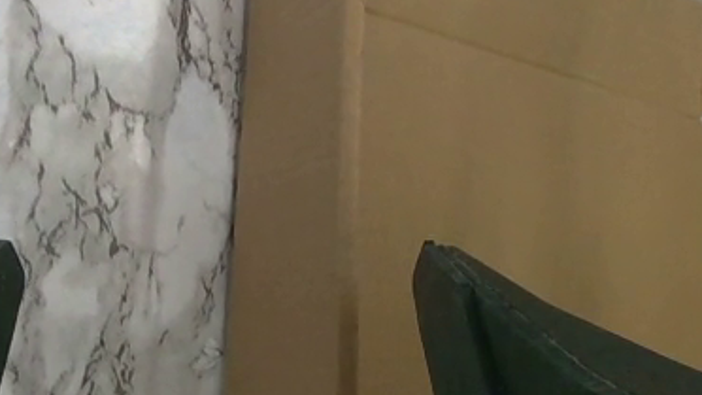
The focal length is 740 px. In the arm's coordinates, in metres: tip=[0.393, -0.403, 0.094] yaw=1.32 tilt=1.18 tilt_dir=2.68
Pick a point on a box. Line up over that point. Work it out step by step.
Box: at (467, 80)
Spot straight below the gripper: (113, 292)
Gap right in the image ≈ 0.135 m
Gap up in the image ≈ 0.086 m
Image right, in the arm's axes = (cos(yaw), sin(yaw)) = (cos(1.32), sin(1.32)) = (0.248, 0.969)
Image up, in the arm's axes = (-sin(yaw), cos(yaw)) = (-0.969, 0.248)
Move = gap right × image right + gap up × image up = 0.135 × (0.248, 0.969) + 0.086 × (-0.969, 0.248) = (-0.050, 0.152) m
Goal = tip + move = (0.393, -0.403) + (-0.050, 0.152) = (0.343, -0.251) m
Length of the move = √((-0.050)² + 0.152²) = 0.160 m
Lined up to begin with (within 0.02 m)? 0.160 ≥ 0.02, so no
